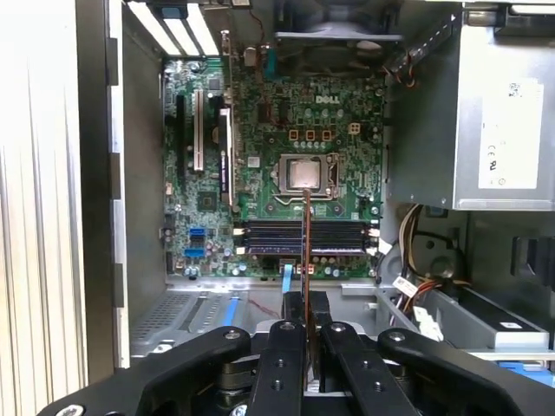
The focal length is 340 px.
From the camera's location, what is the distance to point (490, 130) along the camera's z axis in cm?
24.4

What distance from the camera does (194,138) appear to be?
1.205ft

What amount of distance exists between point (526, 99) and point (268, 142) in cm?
23.6

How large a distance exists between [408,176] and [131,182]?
10.19 inches

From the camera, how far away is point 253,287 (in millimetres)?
413

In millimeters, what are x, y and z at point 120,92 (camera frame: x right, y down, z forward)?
(-107, -81, 230)

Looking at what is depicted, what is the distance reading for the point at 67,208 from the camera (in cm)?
39.9

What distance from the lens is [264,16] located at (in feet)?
0.845

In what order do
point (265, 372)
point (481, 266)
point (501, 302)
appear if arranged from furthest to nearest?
point (481, 266), point (501, 302), point (265, 372)

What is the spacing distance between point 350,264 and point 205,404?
31.0 centimetres

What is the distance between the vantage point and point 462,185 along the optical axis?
0.810 feet

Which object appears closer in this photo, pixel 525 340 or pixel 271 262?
pixel 525 340

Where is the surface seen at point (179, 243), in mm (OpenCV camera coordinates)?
(-112, 37, 391)

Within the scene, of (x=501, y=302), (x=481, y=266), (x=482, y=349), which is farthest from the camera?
(x=481, y=266)

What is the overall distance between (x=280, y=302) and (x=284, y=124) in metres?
0.209

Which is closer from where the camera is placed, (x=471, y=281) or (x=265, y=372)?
(x=265, y=372)

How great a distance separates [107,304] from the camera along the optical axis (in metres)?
0.237

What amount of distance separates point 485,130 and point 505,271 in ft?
0.519

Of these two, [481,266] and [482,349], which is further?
[481,266]

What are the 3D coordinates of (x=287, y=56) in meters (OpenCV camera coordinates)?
(0.008, -0.128, 0.282)

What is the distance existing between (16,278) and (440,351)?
1.559 feet

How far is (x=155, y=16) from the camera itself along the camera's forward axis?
0.257m

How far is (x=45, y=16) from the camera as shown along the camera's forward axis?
14.98 inches
